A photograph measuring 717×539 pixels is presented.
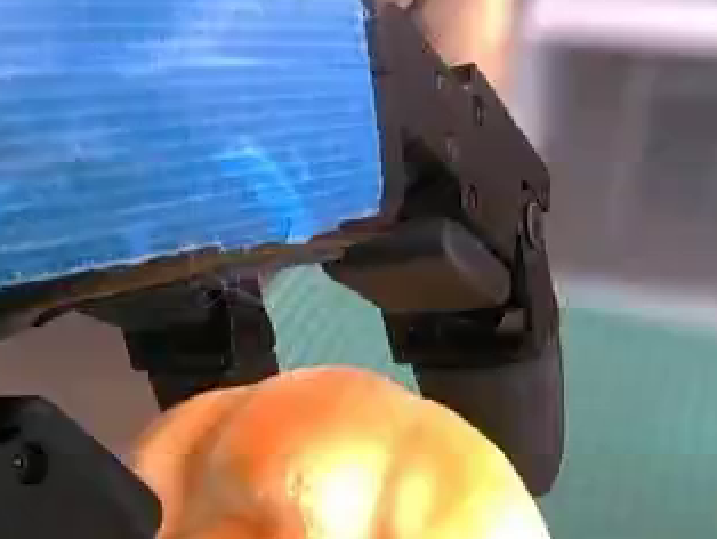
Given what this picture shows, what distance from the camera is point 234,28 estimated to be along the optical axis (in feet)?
0.249

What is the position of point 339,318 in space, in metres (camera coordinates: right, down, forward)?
(-0.010, 0.026, 0.466)

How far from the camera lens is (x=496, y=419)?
0.493 feet

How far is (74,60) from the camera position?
0.065m

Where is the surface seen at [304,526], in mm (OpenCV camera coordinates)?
(-7, 32, 110)

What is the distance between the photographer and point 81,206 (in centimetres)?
6.6

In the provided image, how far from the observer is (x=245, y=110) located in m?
0.076

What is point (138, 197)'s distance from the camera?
0.069 m

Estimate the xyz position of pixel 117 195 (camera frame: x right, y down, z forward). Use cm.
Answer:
(-1.8, -0.5, 6.8)

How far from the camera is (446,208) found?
12.3cm

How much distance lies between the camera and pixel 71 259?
0.215 feet

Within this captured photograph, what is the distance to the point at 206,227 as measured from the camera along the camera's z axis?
74 mm
